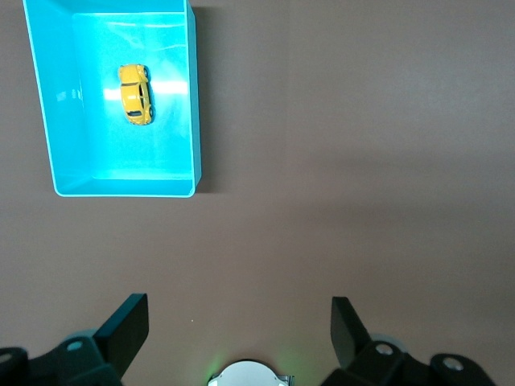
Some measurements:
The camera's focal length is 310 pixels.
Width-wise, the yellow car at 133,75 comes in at 46 mm.
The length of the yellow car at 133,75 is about 102 mm.
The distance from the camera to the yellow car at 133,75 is 545 mm.
